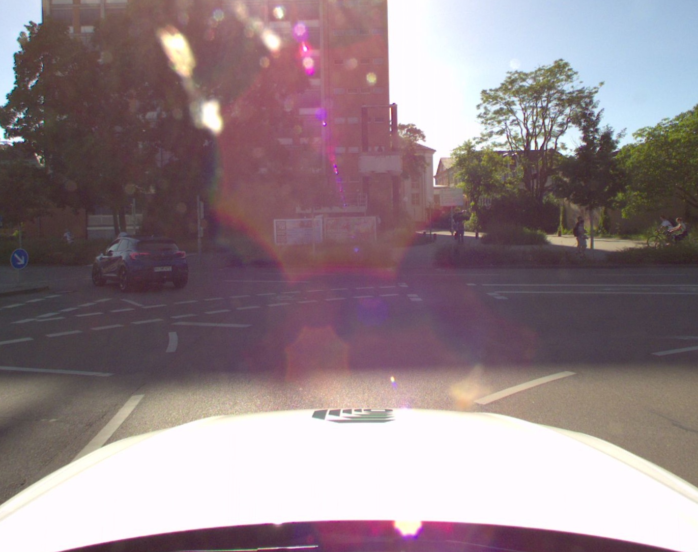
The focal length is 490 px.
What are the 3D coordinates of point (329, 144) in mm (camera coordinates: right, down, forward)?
(-2395, -16097, 59710)

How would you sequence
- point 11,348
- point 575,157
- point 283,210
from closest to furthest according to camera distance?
1. point 11,348
2. point 575,157
3. point 283,210

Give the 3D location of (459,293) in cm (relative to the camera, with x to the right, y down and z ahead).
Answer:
(267, 39, 1219)

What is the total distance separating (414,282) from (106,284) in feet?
31.4

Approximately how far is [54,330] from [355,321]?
5071 millimetres

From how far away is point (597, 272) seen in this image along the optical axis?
1749cm

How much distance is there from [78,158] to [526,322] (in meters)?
30.0

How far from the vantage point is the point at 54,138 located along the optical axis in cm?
3072

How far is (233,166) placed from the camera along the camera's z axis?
33.6m

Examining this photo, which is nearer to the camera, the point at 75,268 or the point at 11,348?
the point at 11,348

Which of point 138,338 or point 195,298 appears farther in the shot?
point 195,298

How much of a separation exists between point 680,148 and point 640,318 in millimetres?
21244

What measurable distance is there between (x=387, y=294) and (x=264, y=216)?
1180 inches

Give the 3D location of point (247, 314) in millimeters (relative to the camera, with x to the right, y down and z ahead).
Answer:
(-1972, 713, 9672)

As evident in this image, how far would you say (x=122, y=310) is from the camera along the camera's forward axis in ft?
34.5

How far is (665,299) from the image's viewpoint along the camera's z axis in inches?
421

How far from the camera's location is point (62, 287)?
15.5 metres

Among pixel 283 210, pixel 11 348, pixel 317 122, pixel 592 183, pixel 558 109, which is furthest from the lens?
pixel 317 122

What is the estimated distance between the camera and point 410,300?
36.5 ft

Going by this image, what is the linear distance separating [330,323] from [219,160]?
2928 cm

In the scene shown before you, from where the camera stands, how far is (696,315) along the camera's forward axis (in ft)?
28.1

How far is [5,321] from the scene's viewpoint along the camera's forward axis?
9.63 metres

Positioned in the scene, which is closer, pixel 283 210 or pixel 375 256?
pixel 375 256
